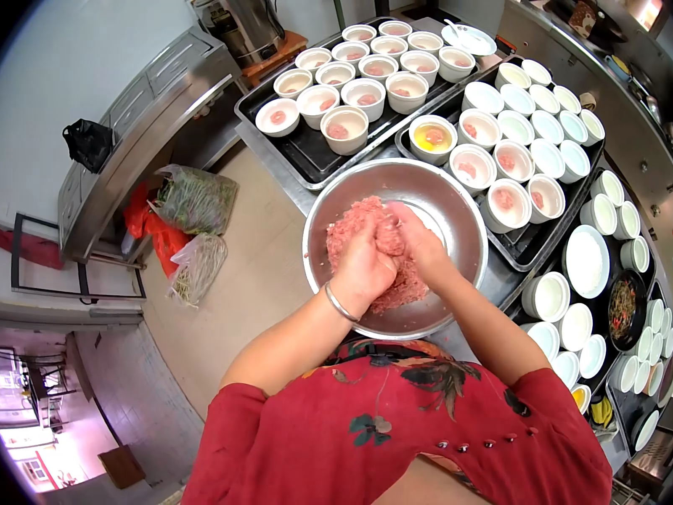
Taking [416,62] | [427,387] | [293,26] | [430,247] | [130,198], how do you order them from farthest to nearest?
1. [293,26]
2. [130,198]
3. [416,62]
4. [430,247]
5. [427,387]

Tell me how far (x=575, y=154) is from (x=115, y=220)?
8.201 feet

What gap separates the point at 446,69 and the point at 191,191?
4.331ft

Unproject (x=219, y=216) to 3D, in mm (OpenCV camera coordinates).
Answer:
(-672, -205, 1373)

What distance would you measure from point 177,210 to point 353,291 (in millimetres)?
1313

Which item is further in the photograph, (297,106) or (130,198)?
(130,198)

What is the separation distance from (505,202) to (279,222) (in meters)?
1.275

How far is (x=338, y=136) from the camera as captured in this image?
1.637 feet

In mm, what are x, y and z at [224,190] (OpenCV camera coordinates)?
(-652, -353, 1378)

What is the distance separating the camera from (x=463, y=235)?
439mm

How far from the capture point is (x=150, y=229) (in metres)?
1.154

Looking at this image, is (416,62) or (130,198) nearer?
(416,62)

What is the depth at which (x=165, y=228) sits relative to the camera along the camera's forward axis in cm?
125.0

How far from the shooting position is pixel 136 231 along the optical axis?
133.4 cm

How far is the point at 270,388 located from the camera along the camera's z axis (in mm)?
255

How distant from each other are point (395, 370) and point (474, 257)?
0.272 meters

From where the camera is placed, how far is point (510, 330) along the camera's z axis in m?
0.270

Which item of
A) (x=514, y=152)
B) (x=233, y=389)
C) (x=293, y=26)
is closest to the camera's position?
(x=233, y=389)

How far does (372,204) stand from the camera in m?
0.500

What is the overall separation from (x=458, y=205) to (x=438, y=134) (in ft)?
0.543

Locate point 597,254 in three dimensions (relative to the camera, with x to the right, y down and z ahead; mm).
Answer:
(602, 6, 370)

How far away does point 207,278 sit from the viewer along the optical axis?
1.351 metres

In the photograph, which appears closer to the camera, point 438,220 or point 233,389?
point 233,389
